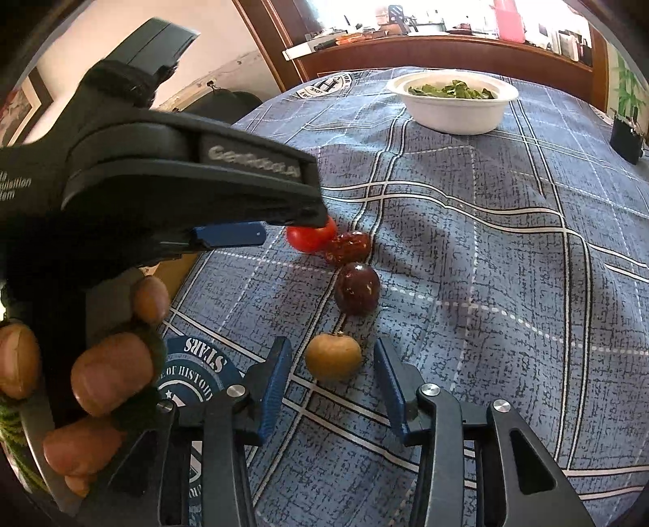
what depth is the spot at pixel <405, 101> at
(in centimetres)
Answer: 20.9
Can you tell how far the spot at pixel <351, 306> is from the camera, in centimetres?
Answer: 13.3
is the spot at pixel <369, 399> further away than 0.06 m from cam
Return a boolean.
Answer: true
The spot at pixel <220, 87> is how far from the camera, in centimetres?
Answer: 103.9
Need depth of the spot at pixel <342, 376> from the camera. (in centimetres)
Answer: 11.4
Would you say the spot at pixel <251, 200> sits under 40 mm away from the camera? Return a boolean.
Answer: false
